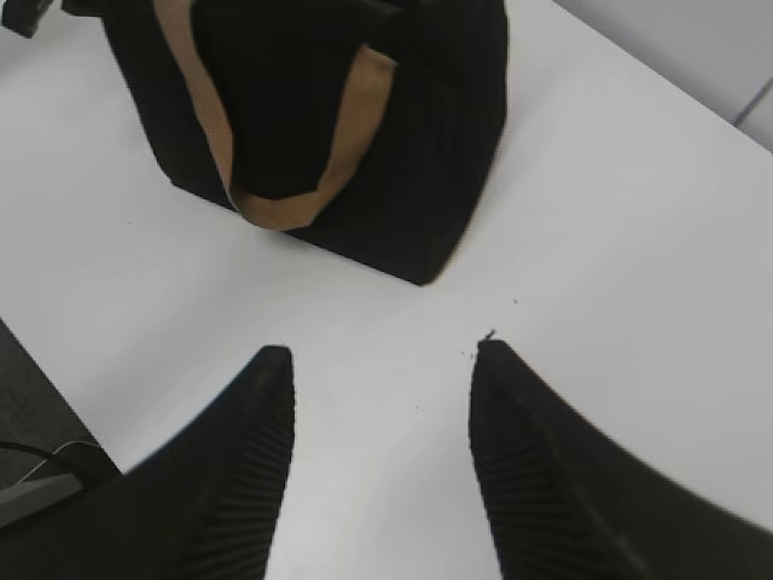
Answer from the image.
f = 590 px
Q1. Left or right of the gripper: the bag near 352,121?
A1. Left.

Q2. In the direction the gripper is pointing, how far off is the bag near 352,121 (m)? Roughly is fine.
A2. ~0.28 meters.

